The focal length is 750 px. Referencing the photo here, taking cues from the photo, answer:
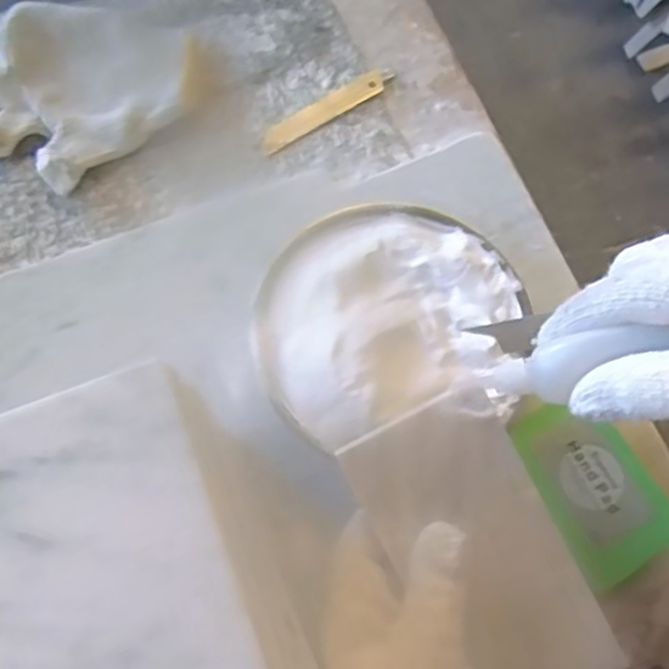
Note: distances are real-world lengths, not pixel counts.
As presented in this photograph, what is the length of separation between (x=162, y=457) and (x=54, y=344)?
0.224m

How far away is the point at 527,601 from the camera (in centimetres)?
35.5

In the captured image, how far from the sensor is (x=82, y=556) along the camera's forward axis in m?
0.236

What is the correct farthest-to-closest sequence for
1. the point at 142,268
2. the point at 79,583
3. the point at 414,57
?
the point at 414,57
the point at 142,268
the point at 79,583

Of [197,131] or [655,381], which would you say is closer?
[655,381]

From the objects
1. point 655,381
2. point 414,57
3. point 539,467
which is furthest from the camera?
point 414,57

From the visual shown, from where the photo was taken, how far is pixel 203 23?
0.517 m

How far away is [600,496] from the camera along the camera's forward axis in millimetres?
385

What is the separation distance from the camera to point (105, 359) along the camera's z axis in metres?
0.437

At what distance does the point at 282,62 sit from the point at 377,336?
0.750ft

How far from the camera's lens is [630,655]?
1.322ft

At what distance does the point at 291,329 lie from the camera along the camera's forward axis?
0.403 metres

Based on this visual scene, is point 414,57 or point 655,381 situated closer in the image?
point 655,381

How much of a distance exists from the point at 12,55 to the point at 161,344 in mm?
224

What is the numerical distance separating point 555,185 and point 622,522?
111.5 centimetres

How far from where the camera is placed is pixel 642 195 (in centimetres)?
141.2

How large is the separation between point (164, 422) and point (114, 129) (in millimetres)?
304

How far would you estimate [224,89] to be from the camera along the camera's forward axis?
499mm

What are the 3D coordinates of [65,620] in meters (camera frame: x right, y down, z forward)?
(-0.081, 0.086, 0.231)

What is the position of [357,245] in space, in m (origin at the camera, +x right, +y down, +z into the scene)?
(0.012, -0.049, 0.412)

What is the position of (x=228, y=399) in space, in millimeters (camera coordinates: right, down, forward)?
(-61, 37, 432)

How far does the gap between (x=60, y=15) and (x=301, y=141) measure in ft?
0.611

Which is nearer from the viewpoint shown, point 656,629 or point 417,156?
point 656,629
